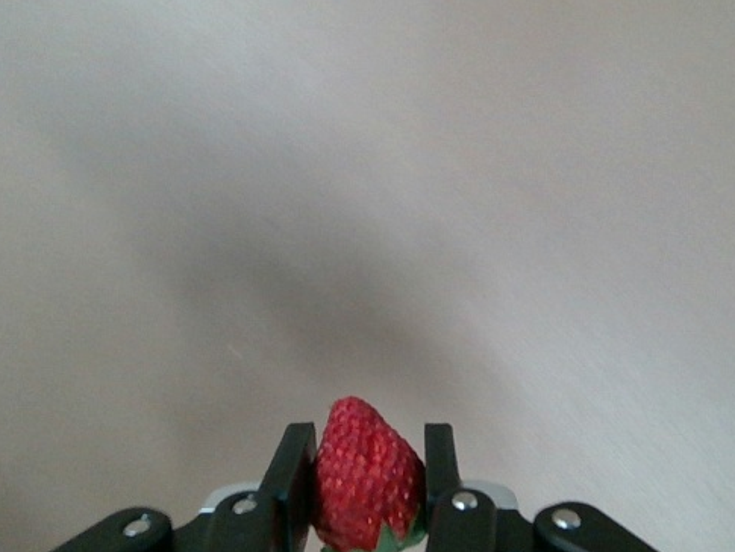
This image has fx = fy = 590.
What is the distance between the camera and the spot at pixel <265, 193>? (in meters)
about 0.259 m
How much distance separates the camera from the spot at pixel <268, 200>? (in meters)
about 0.258 m
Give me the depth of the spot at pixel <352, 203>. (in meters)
about 0.253 m
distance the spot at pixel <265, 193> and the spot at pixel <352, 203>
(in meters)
about 0.039 m
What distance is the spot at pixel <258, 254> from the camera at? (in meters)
about 0.258 m
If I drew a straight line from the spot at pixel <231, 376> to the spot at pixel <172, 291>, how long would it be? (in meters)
about 0.045 m
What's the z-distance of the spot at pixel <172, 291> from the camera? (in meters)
about 0.262 m
